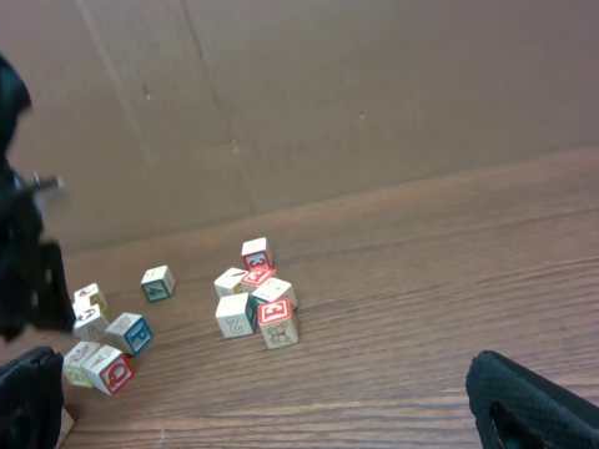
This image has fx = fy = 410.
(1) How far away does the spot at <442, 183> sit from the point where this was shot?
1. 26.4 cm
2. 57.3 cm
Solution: 2
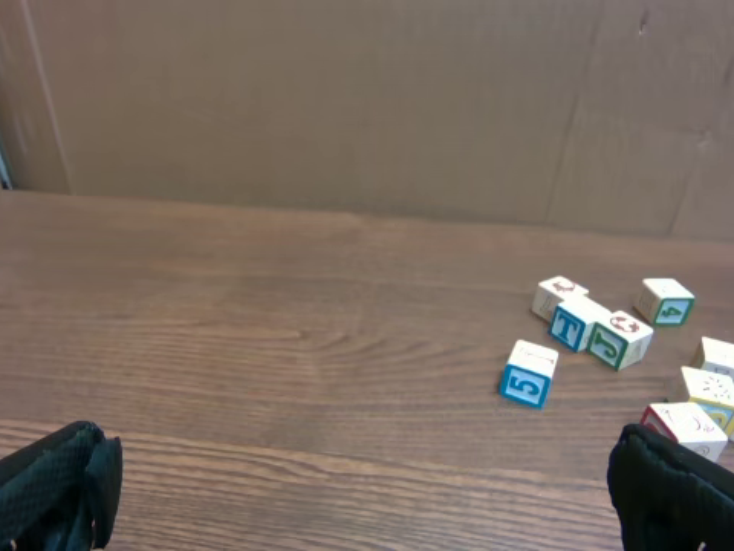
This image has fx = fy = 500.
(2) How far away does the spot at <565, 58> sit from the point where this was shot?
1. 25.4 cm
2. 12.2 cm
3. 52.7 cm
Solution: 3
